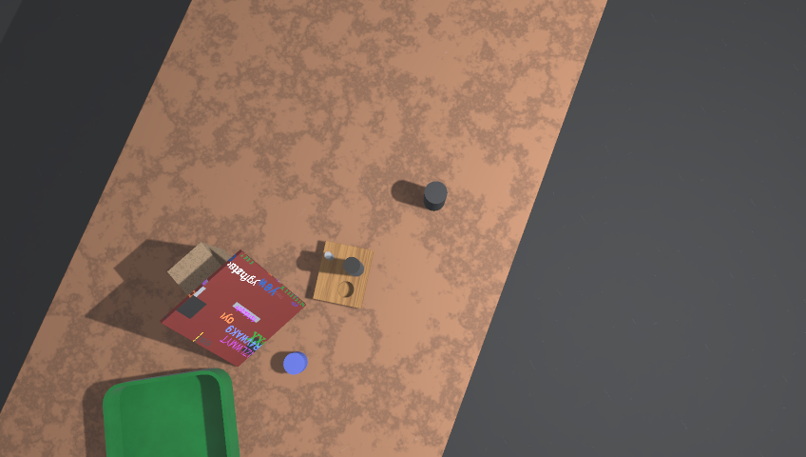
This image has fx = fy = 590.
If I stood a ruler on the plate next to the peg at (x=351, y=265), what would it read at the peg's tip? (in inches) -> Around 2.5 inches
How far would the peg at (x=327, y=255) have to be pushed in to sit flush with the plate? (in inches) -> Around 1.1 inches
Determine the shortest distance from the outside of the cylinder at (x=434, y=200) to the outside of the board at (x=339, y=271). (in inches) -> Around 3.7 inches
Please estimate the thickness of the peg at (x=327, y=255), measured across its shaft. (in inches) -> Around 0.4 inches
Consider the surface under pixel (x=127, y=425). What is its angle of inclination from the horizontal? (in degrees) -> Around 0 degrees
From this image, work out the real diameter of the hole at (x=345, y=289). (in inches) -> Around 0.9 inches
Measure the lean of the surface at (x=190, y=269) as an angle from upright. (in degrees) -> Around 90 degrees
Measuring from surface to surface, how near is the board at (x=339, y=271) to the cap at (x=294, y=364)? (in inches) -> Around 2.8 inches
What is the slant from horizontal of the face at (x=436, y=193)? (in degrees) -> Around 0 degrees
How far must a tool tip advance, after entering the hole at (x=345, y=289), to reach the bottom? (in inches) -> Around 0.4 inches
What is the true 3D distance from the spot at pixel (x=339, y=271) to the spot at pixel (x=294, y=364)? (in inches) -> Around 5.2 inches
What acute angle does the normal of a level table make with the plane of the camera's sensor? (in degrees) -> Around 82 degrees
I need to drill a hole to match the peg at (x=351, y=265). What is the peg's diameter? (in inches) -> Around 0.8 inches
